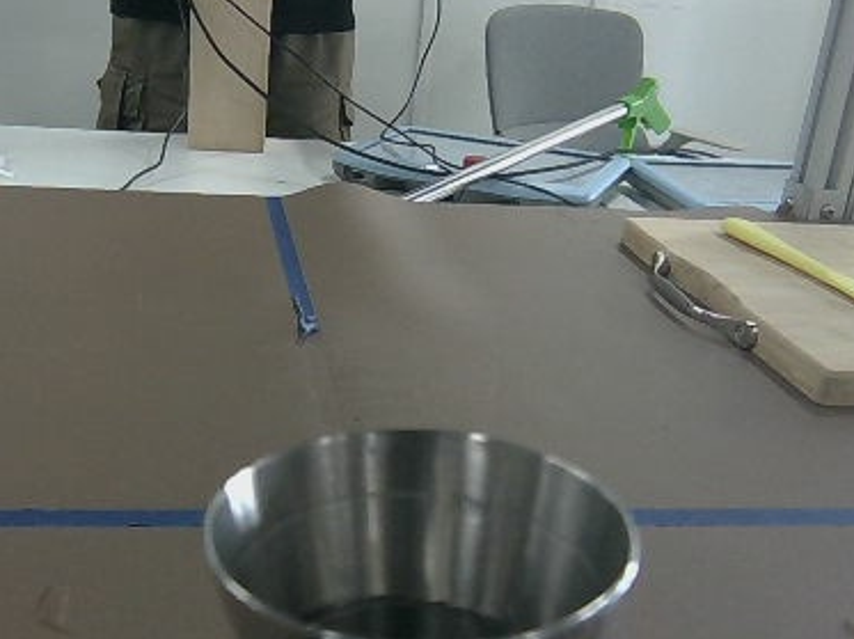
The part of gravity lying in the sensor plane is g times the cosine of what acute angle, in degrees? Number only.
21
